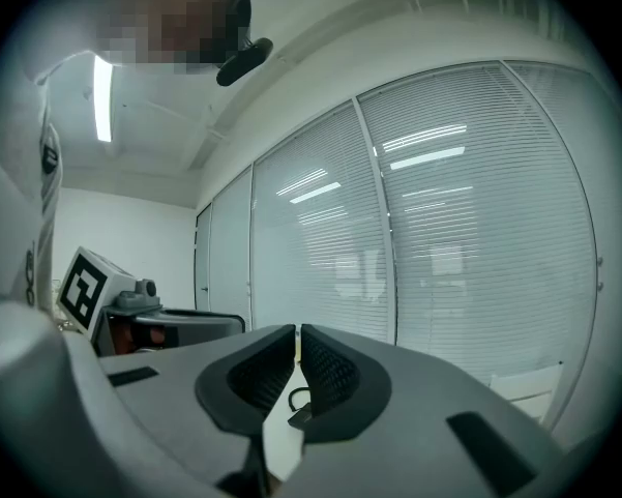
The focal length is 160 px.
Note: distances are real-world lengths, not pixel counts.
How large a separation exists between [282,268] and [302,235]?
0.285 metres

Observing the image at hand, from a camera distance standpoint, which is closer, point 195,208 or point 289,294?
point 289,294

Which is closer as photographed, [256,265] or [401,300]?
[401,300]

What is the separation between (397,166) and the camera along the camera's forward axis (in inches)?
26.16

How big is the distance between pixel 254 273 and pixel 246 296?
23.3cm

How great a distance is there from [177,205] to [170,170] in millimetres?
794

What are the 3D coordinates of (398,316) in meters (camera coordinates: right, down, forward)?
(0.397, 0.300, 0.622)

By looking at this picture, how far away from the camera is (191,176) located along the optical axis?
8.758 ft

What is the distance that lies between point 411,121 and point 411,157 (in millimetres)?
236

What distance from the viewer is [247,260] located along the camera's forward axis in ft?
4.355

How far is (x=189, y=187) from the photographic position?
263.1 centimetres

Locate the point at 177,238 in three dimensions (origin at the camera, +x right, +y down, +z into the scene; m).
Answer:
(-2.492, -0.202, 2.370)

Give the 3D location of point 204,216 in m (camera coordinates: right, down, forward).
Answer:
(-1.866, -0.571, 2.386)

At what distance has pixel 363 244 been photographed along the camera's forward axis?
0.761m

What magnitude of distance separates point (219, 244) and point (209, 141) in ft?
6.866

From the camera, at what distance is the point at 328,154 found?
919 millimetres

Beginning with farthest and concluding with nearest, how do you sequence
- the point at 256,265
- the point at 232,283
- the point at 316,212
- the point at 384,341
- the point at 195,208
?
the point at 195,208, the point at 232,283, the point at 256,265, the point at 316,212, the point at 384,341

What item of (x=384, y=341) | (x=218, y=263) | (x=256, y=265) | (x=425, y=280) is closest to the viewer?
(x=425, y=280)

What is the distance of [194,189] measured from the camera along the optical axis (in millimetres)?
2703

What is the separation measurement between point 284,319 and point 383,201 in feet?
3.149

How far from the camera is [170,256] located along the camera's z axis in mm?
2230

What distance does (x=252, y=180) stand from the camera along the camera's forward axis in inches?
55.53

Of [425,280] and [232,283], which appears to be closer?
[425,280]
